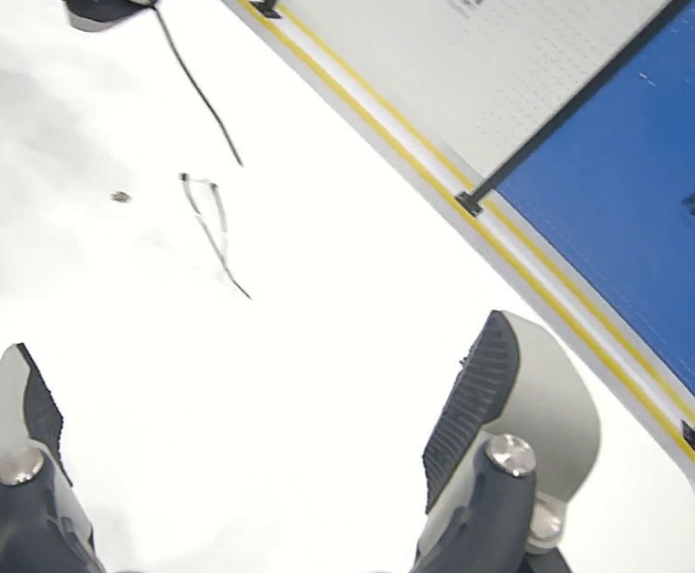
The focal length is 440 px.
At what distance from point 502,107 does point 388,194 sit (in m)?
1.499

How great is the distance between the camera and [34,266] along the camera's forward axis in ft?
0.771

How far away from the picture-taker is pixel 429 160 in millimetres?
1975

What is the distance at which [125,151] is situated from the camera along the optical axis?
12.92 inches

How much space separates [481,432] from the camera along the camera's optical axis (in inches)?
3.29

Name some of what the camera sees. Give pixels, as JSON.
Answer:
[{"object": "thin black zip tie", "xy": [202, 89]}]

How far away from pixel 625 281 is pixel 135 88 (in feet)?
6.934

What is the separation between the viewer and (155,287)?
0.275 m

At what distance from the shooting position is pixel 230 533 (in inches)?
8.66

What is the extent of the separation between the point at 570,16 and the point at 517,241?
0.875m

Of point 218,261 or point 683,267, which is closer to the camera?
point 218,261

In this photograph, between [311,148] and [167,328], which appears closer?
[167,328]

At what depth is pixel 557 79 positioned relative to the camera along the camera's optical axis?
1.694 meters

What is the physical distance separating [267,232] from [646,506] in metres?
0.444

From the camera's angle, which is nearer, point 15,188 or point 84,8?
point 84,8

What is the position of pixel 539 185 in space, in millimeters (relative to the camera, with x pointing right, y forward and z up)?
(766, 1926, 400)

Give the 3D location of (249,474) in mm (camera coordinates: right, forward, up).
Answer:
(-55, 243, -107)

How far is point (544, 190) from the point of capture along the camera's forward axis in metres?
1.931
